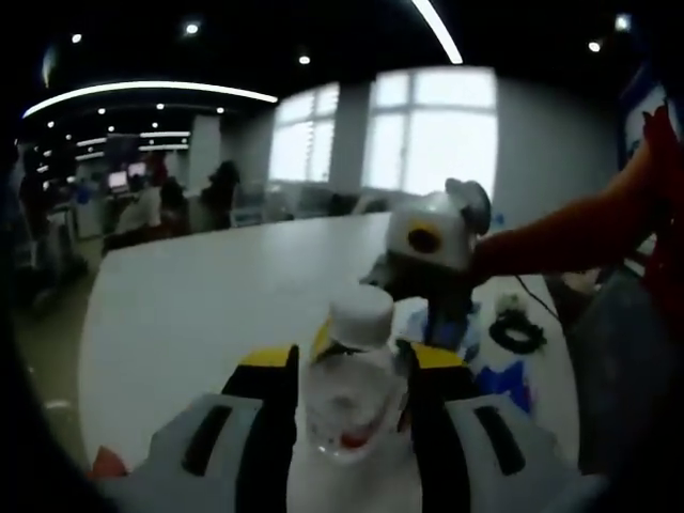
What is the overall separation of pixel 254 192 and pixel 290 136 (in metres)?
1.939

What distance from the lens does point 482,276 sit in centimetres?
22.5

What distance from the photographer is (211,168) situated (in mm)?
4464

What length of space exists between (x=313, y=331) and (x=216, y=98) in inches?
215.96

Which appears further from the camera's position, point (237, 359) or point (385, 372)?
point (237, 359)

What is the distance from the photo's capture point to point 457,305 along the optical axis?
17.1 centimetres

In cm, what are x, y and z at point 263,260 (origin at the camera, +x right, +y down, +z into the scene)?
(-24.5, 2.6, 60.2)

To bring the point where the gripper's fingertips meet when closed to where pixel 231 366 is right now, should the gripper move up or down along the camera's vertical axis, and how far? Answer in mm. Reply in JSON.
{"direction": "down", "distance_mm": 99}

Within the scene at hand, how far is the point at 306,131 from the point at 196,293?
3.873 meters

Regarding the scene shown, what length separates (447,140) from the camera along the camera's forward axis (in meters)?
2.255

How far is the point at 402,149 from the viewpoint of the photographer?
262.2 centimetres

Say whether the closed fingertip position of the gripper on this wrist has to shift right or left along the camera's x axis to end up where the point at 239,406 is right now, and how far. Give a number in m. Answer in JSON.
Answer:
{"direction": "left", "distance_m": 0.036}

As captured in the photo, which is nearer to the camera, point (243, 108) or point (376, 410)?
point (376, 410)

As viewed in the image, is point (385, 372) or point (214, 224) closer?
point (385, 372)

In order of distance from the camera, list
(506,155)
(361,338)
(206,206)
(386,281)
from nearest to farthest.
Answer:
(361,338) < (386,281) < (506,155) < (206,206)

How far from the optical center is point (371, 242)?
917mm

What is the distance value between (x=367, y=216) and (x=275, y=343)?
54.86 inches

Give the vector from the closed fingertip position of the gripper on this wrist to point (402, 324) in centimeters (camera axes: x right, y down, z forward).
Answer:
(9.2, 7.8, 25.3)

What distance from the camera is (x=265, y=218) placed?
2.757 m

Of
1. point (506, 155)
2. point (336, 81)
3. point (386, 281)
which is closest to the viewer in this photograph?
point (386, 281)

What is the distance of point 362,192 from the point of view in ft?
10.196

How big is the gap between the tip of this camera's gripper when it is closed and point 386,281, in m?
0.081

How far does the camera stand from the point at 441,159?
2357mm

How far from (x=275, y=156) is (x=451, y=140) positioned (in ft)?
11.154

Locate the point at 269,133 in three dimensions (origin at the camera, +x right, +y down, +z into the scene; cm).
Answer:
(-174.7, -253.1, 418.7)

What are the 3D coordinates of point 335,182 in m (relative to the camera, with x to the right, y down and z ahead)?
(-0.247, -1.051, 3.363)

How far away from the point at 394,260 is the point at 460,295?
0.066m
